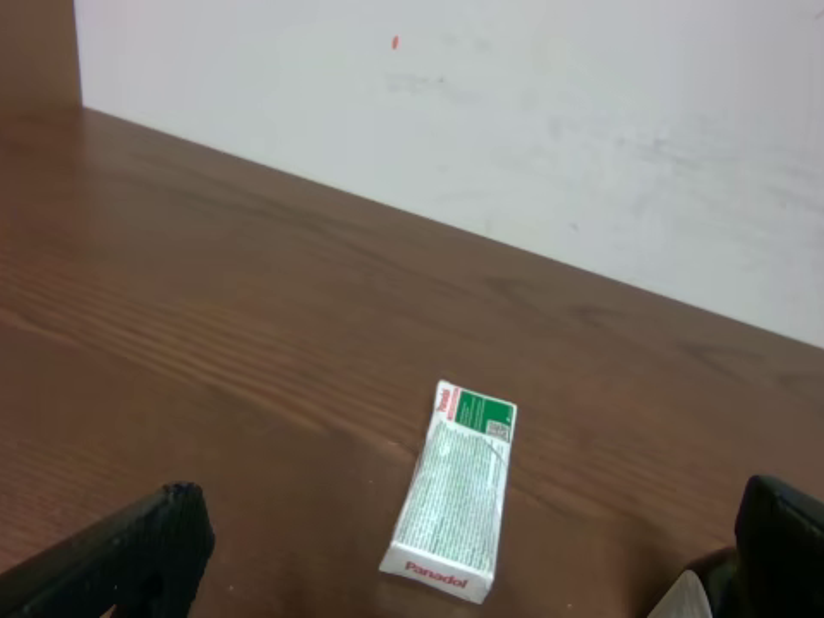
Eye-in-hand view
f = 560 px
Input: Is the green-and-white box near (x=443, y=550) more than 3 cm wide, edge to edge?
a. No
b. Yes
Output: b.
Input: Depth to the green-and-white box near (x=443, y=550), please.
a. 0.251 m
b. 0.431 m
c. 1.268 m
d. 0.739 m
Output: a.
